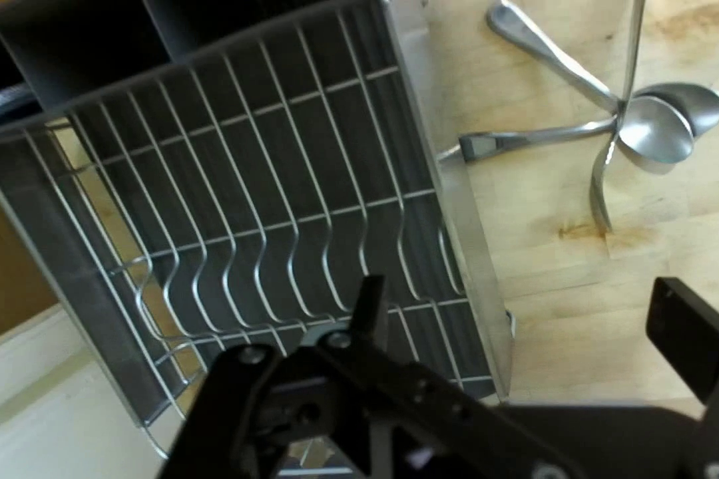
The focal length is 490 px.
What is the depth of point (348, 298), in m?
0.40
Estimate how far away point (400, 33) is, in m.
0.25
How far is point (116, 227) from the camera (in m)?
0.43
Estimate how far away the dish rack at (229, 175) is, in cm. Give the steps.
Real size ≈ 32.8 cm
Edge pixels: (15, 225), (466, 176)
Size in the image = sqrt((466 - 15)^2 + (225 - 176)^2) = 454 px
Distance from the camera = focal length * real size / size in the image = 490 * 32.8 / 454 = 35.4 cm
